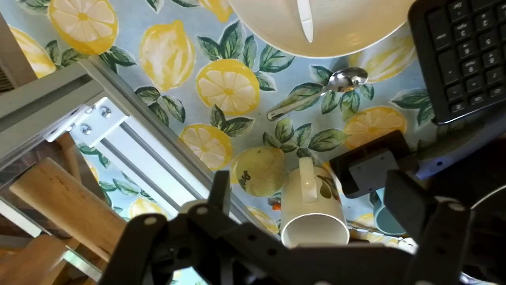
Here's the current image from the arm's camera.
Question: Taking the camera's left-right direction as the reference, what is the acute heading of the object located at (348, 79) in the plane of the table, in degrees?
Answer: 35°.

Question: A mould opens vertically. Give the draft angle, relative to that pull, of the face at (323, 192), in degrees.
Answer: 1°.

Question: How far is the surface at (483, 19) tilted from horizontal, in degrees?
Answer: 8°.

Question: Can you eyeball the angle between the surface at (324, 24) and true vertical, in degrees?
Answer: 66°.

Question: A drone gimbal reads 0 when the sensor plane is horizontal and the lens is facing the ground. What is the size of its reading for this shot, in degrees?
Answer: 31°.

